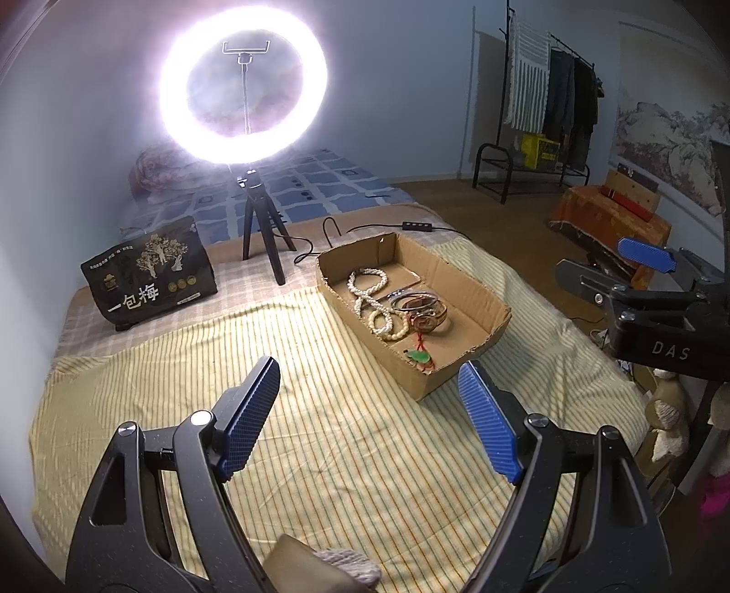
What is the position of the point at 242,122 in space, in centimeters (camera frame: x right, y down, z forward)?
(-19.0, -25.6, 35.0)

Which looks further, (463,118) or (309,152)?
(463,118)

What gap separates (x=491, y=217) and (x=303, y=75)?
1491mm

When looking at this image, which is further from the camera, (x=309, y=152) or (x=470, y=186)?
(x=470, y=186)

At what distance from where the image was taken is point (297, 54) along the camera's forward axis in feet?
0.991

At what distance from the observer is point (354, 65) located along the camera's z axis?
4.346ft

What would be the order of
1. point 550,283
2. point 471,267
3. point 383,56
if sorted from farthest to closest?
point 383,56 → point 550,283 → point 471,267

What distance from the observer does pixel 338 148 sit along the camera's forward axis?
1.645 meters

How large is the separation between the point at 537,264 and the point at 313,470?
1304 mm

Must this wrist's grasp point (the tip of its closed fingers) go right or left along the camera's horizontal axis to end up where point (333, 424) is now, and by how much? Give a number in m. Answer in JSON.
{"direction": "left", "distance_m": 0.035}

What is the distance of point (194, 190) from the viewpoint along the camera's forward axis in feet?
3.185

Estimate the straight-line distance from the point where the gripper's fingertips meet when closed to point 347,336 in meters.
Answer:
0.258

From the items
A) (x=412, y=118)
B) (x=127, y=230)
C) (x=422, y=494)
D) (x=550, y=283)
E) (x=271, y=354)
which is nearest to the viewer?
(x=422, y=494)

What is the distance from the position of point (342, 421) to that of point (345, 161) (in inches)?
48.73

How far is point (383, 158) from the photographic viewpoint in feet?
5.967

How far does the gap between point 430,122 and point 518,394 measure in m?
2.008

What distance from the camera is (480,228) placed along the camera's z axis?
1.421m

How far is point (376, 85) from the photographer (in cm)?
146.1

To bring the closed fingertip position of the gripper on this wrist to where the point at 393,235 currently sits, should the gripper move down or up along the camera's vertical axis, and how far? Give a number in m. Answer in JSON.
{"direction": "up", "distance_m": 0.129}

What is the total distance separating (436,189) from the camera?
1.897 meters

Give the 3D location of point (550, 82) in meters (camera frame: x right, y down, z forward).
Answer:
(1.429, -1.599, 1.375)

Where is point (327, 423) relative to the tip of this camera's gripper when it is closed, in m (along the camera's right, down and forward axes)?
(-0.042, 0.114, 0.154)

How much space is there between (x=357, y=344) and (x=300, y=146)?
5.069 feet

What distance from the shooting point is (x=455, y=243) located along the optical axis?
57.8 cm

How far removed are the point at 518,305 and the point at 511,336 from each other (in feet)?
0.251

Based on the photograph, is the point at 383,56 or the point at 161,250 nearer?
the point at 161,250

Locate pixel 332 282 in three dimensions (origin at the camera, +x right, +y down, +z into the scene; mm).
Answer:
(-56, -11, 465)
